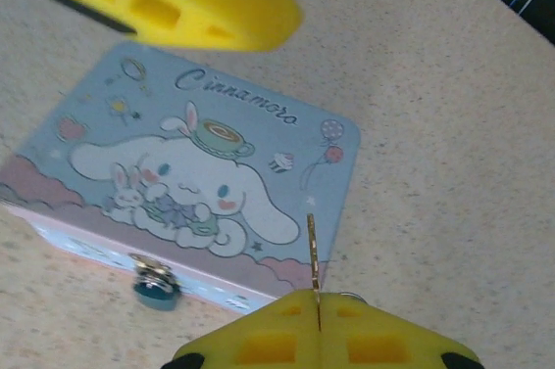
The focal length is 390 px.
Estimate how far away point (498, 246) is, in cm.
32.8
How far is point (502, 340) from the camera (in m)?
0.285
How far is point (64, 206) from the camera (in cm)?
19.0
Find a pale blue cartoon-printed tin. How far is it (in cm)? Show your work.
Location: (173, 162)
Edge pixels: (42, 123), (335, 231)
Span in pixels = √((335 - 42)² + (231 - 123)²) = 312 px
Physical span ≈ 17.3 cm
Depth = focal length × physical span / span in pixels = 390 × 17.3 / 312 = 21.6 cm
